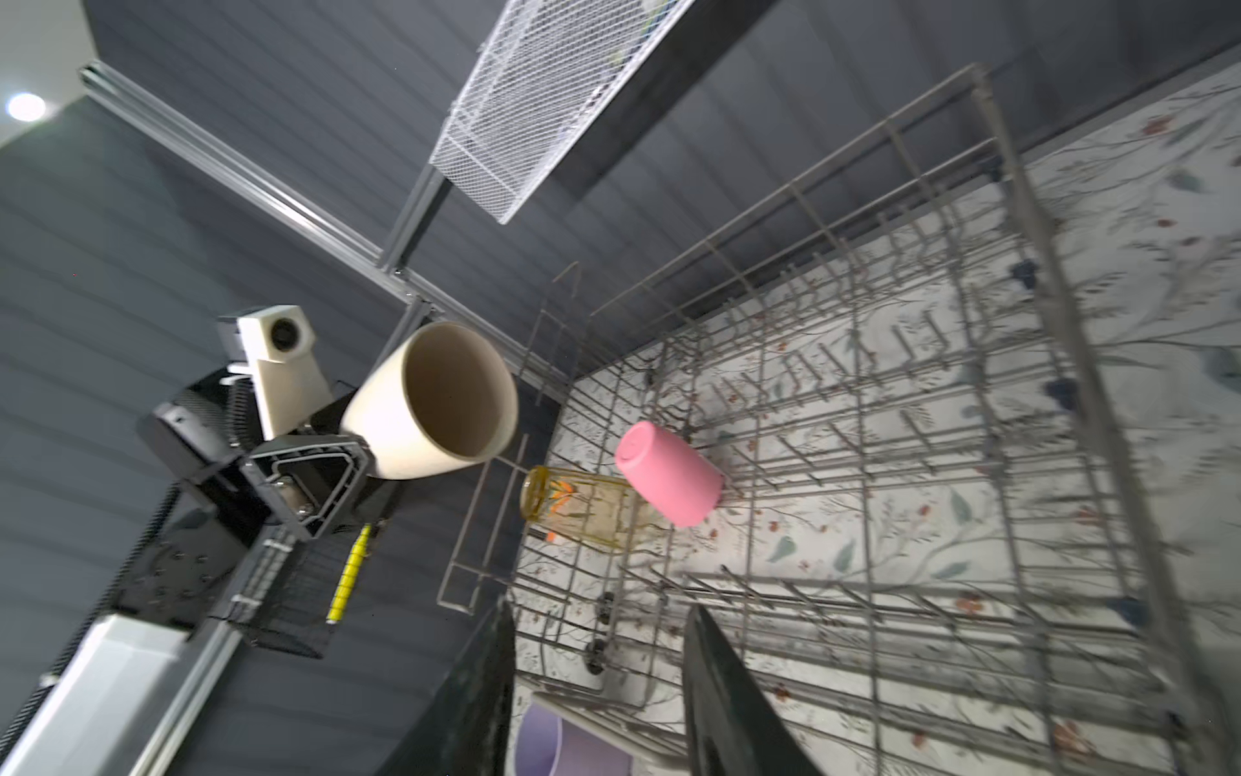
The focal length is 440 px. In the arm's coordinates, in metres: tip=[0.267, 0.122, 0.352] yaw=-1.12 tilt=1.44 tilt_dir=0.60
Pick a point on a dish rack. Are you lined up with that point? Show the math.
Dish rack: pixel (924, 567)
Where the gripper would land if lowered vertically: below the picture
Gap right in the picture ≈ 0.011 m
Gap up in the picture ≈ 0.135 m
Picture right, in the arm's axes = (cos(yaw), sin(yaw)) = (cos(-1.12), sin(-1.12)) = (0.436, -0.900)
Picture up, in the arm's axes = (-sin(yaw), cos(yaw)) = (0.900, 0.436)
Move = gap right · picture right + gap up · picture up = 0.011 · (0.436, -0.900) + 0.135 · (0.900, 0.436) = (0.126, 0.049) m
Target = tip + move = (0.267, 0.122) + (0.126, 0.049) = (0.393, 0.171) m
Length of the move = √(0.126² + 0.049²) = 0.135 m
Lined up (within 0.02 m)? 0.135 ≥ 0.02, so no
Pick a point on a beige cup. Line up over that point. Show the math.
Beige cup: pixel (433, 410)
Where the gripper would land if lowered vertically: below the picture
Gap right in the picture ≈ -0.144 m
Gap up in the picture ≈ 0.174 m
Picture right, in the arm's axes = (cos(yaw), sin(yaw)) = (cos(-1.12), sin(-1.12)) = (0.436, -0.900)
Picture up, in the arm's axes = (-sin(yaw), cos(yaw)) = (0.900, 0.436)
Move = gap right · picture right + gap up · picture up = -0.144 · (0.436, -0.900) + 0.174 · (0.900, 0.436) = (0.094, 0.205) m
Target = tip + move = (0.267, 0.122) + (0.094, 0.205) = (0.361, 0.327) m
Length of the move = √(0.094² + 0.205²) = 0.226 m
Lined up before the move (within 0.02 m)? 0.226 ≥ 0.02, so no
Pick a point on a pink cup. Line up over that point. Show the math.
Pink cup: pixel (666, 470)
Where the gripper would land if lowered vertically: below the picture
Gap right in the picture ≈ -0.134 m
Gap up in the picture ≈ 0.255 m
Picture right, in the arm's axes = (cos(yaw), sin(yaw)) = (cos(-1.12), sin(-1.12)) = (0.436, -0.900)
Picture up, in the arm's axes = (-sin(yaw), cos(yaw)) = (0.900, 0.436)
Move = gap right · picture right + gap up · picture up = -0.134 · (0.436, -0.900) + 0.255 · (0.900, 0.436) = (0.171, 0.232) m
Target = tip + move = (0.267, 0.122) + (0.171, 0.232) = (0.438, 0.354) m
Length of the move = √(0.171² + 0.232²) = 0.288 m
Lined up before the move (within 0.02 m)? 0.288 ≥ 0.02, so no
